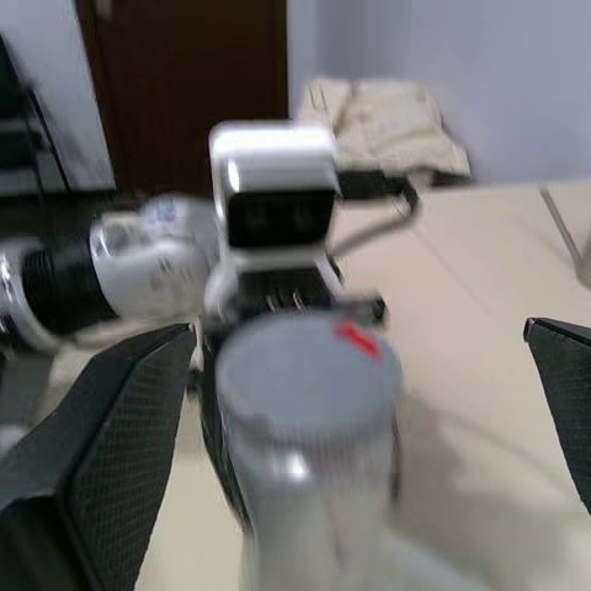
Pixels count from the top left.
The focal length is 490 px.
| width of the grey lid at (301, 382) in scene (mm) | 46 |
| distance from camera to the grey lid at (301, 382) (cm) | 11.9 |
